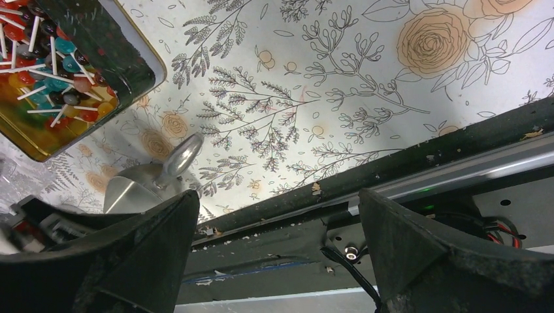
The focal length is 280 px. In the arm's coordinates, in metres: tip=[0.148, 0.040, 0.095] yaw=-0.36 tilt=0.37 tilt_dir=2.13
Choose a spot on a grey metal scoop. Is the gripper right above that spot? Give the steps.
Grey metal scoop: at (145, 184)
Going straight down, the gripper lands at: (314, 113)
Error right in the picture ≈ -0.158 m
Error up in the picture ≈ -0.083 m
Picture right, in the arm's axes = (cos(yaw), sin(yaw)) = (cos(-0.36), sin(-0.36)) = (0.936, -0.352)
Picture up, in the arm's axes = (-sin(yaw), cos(yaw)) = (0.352, 0.936)
Move = error right · picture right + error up · picture up = -0.158 · (0.936, -0.352) + (-0.083) · (0.352, 0.936) = (-0.177, -0.022) m
Goal = tip + move = (0.148, 0.040) + (-0.177, -0.022) = (-0.029, 0.018) m
Distance to move = √((-0.177)² + (-0.022)²) = 0.178 m
Lined up (within 0.02 m)? 0.178 ≥ 0.02, so no
